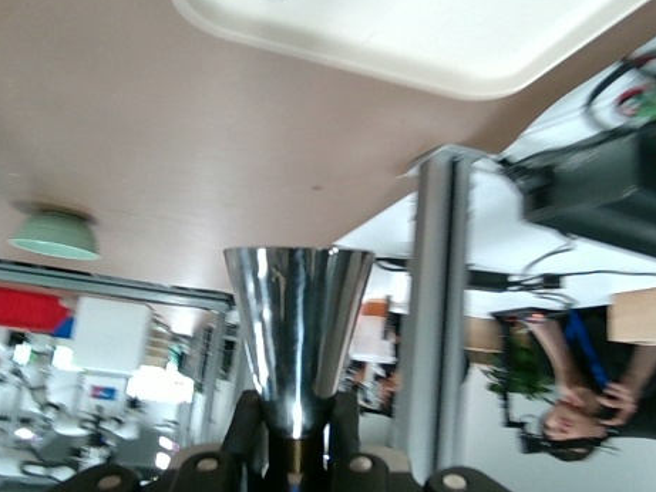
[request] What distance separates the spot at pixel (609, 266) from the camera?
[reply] about 85.2 cm
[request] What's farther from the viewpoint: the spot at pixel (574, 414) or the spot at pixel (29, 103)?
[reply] the spot at pixel (574, 414)
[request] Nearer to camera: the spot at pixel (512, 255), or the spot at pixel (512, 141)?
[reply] the spot at pixel (512, 141)
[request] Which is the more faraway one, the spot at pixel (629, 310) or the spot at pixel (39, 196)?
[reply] the spot at pixel (629, 310)
